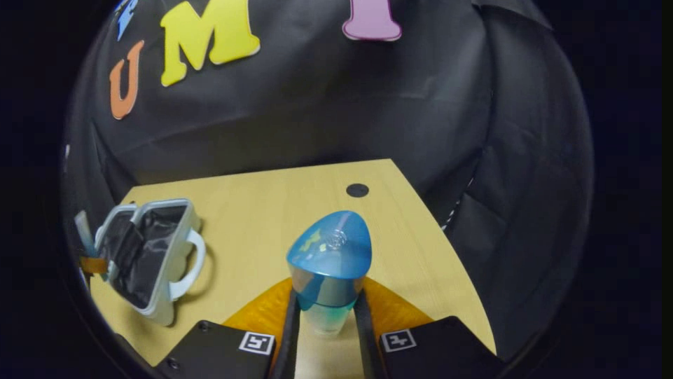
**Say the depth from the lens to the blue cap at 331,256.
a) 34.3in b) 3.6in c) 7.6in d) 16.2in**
b

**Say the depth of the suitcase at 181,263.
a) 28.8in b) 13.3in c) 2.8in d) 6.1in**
b

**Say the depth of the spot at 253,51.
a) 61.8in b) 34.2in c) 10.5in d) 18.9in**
d

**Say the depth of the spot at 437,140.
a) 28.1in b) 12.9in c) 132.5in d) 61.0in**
a

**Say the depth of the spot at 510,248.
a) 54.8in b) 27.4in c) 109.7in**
b

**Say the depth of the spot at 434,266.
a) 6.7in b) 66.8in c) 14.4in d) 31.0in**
c

